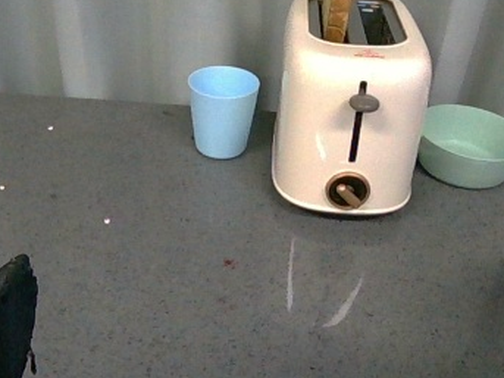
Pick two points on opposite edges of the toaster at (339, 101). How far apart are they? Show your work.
Real size ≈ 12.5 cm
Edges: (281, 95), (424, 110)
Size in pixels = √((424 − 281)² + (110 − 95)²) = 144 px
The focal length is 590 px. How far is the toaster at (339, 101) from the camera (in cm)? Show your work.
Distance from the camera = focal length × real size ÷ size in pixels = 590 × 12.5 ÷ 144 = 51.2 cm
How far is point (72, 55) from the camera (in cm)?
73.0
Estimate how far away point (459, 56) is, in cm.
68.7
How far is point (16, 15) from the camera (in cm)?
74.0
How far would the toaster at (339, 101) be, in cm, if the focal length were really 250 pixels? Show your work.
Distance from the camera = focal length × real size ÷ size in pixels = 250 × 12.5 ÷ 144 = 21.7 cm
